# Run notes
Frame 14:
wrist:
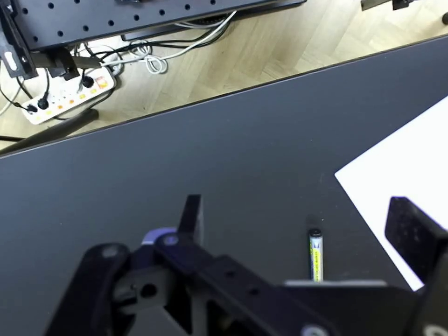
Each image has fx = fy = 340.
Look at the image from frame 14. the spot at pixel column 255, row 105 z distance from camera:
45.4 cm.
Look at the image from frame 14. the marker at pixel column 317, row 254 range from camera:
50.5 cm.
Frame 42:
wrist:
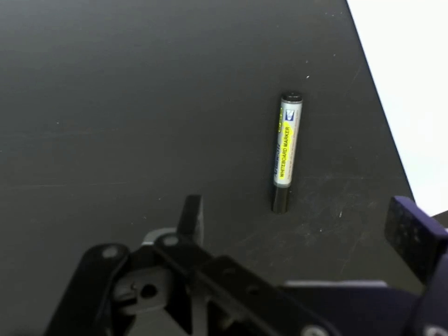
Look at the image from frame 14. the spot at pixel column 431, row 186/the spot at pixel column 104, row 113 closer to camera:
The spot at pixel column 431, row 186.
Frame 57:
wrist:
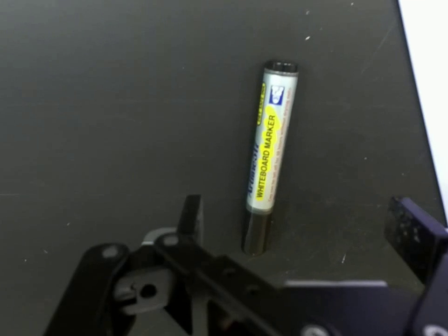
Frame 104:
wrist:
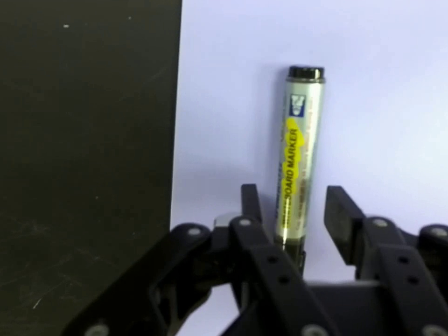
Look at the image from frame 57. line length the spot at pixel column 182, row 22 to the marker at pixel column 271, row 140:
8.1 cm.
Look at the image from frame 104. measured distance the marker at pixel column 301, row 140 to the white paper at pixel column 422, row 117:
7.4 cm.
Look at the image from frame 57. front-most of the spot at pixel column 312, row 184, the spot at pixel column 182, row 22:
The spot at pixel column 182, row 22.
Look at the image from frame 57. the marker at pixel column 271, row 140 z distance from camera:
19.6 cm.
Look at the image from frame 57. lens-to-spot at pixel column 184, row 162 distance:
22.1 cm.
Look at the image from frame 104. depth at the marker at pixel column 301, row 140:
17.0 cm.
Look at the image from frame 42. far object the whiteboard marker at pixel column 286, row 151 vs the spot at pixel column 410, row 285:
The spot at pixel column 410, row 285.
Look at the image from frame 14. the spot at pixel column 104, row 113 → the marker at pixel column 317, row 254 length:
110.7 cm.
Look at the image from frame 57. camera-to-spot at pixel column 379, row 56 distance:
19.5 cm.
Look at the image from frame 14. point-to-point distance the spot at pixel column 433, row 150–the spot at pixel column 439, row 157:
1.4 cm.
